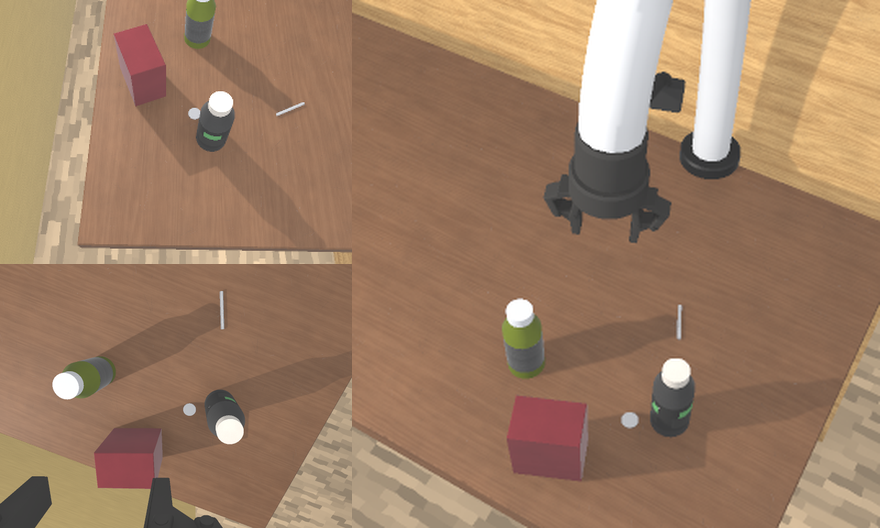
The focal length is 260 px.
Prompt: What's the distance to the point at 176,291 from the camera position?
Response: ~14.1 inches

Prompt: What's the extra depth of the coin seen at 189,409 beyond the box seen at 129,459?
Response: ~2.7 inches

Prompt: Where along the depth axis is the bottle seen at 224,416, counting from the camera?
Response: ~11.5 inches

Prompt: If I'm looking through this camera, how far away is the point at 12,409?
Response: ~16.5 inches

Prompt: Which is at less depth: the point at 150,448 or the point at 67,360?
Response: The point at 150,448

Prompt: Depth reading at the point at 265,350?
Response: ~14.6 inches

